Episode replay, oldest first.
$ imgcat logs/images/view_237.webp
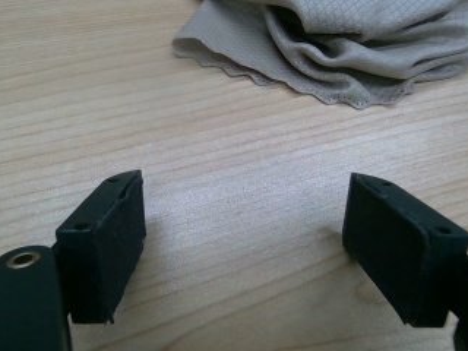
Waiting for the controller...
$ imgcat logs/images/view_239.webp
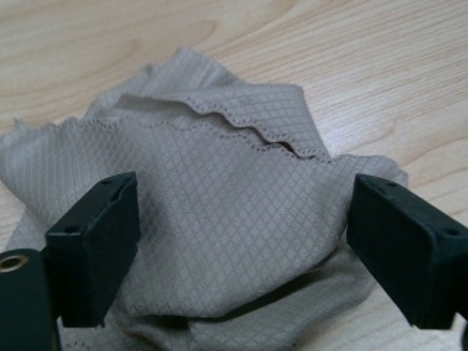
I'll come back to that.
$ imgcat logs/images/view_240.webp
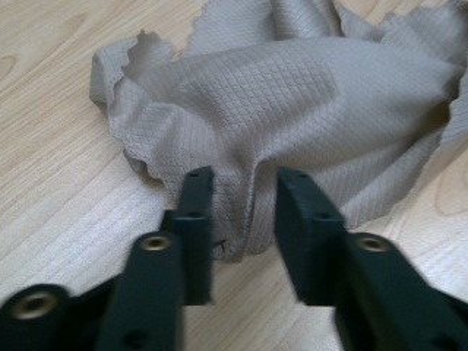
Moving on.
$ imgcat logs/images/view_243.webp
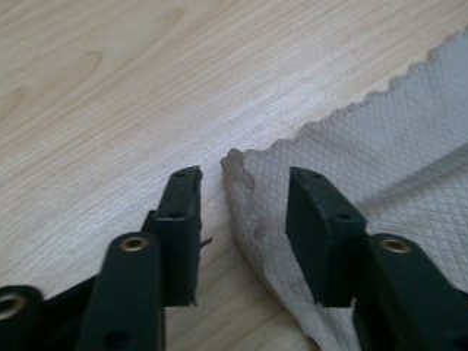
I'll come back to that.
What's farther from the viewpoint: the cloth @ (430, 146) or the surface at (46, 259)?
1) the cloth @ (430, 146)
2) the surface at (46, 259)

1

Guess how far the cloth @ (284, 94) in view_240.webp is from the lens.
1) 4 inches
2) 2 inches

1

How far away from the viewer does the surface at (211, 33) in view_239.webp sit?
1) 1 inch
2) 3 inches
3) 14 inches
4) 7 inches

4

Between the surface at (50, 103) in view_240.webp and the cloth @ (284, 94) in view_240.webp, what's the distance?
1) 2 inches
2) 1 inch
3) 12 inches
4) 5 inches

4

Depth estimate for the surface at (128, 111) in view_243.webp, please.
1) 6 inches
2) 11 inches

1

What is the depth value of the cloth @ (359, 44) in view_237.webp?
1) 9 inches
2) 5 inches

2

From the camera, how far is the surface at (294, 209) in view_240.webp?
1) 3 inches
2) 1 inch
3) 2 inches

1

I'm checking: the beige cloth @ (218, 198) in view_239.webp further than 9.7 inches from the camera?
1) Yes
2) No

2

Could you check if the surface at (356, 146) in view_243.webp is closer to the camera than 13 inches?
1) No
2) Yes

2

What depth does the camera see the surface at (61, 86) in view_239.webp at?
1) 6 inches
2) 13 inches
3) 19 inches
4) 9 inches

1

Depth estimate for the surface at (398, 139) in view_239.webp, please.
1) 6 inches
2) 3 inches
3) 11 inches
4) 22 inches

1

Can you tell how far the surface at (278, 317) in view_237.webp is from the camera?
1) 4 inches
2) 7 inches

1

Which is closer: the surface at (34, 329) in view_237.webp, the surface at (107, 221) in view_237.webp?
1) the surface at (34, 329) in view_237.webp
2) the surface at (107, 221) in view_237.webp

1

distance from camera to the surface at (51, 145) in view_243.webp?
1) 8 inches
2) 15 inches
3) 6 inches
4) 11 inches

3

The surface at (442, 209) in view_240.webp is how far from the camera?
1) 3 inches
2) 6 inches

2

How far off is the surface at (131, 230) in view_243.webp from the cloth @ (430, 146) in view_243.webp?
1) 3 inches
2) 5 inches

2

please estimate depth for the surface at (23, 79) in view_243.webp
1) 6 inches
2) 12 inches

1

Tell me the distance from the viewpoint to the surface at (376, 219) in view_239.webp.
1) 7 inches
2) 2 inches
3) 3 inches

3

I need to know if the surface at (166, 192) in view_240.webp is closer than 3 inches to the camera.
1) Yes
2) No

2

